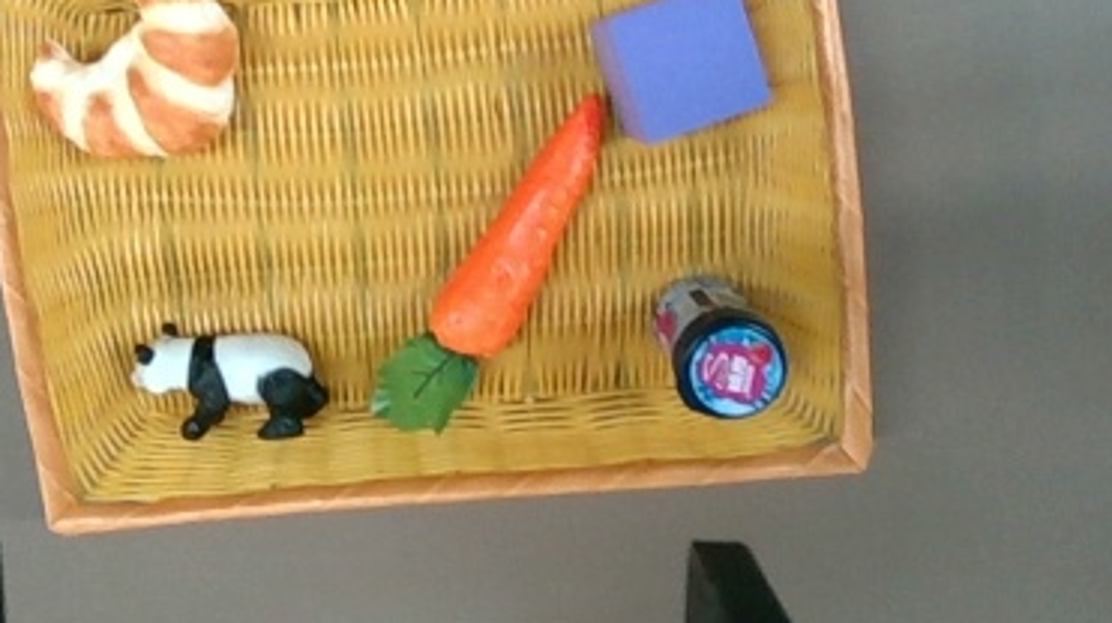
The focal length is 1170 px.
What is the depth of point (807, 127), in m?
0.541
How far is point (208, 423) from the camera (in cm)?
58.9
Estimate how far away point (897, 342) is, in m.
0.601
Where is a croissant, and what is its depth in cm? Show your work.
Position in the image: (157, 97)
Edge pixels: (72, 143), (224, 12)
Apparent size = sqrt((224 - 72)**2 + (143 - 12)**2) = 201 px
Actual size ~ 9.8 cm
Distance = focal length * actual size / apparent size = 1170 * 9.8 / 201 = 57.0 cm
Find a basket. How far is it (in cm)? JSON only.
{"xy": [418, 46], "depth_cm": 59.0}
